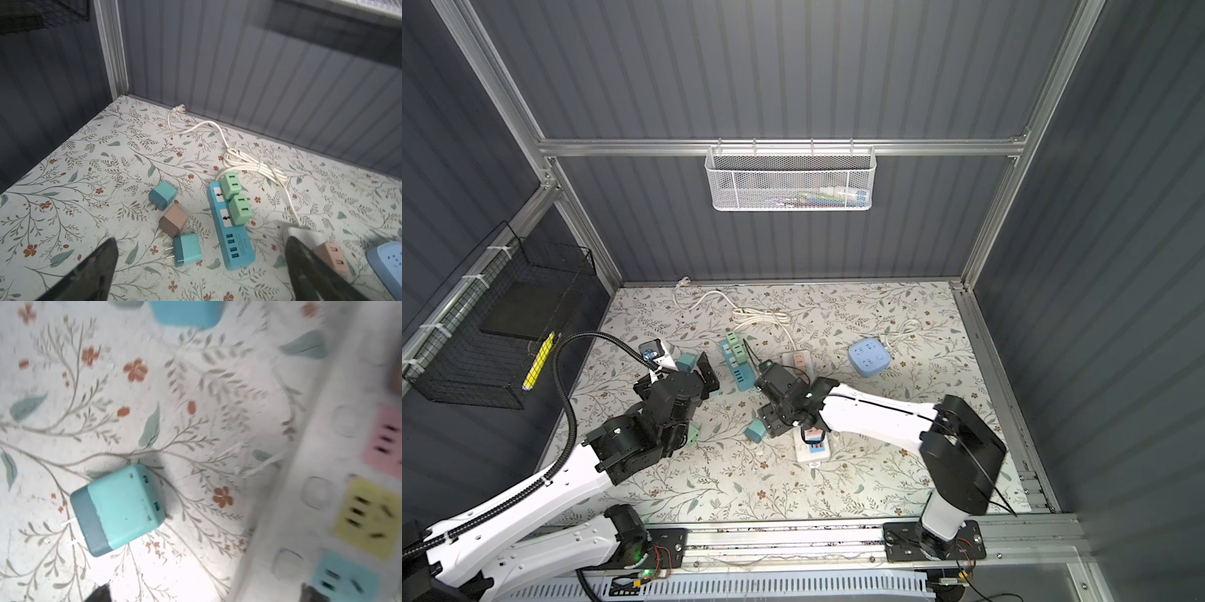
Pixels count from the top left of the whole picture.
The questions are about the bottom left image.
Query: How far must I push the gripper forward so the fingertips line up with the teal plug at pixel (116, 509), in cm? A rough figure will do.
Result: approximately 6 cm
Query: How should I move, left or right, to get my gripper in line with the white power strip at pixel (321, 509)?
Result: right
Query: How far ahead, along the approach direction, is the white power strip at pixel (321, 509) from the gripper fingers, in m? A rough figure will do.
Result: approximately 0.05 m
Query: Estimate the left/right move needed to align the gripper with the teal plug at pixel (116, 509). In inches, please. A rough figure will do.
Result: 2 in to the left
